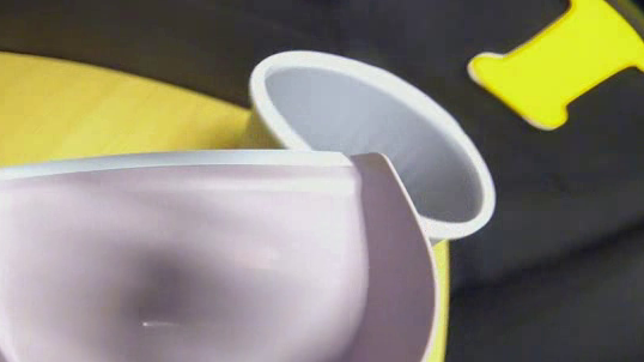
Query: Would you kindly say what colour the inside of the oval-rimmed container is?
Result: Light grey
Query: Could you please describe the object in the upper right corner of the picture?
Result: It is a flat, bright yellow piece with a notched shape and rounded corners.
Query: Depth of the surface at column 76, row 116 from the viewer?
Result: About 54.0 cm.
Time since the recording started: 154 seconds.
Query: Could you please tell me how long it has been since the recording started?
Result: 154 seconds
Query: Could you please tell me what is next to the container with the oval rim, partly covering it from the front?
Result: A pale lilac plastic object is next to the oval-rimmed container and partly covers it.
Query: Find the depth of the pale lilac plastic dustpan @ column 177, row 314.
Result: About 14.4 cm.
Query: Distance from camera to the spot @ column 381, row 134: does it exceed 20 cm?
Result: Yes.
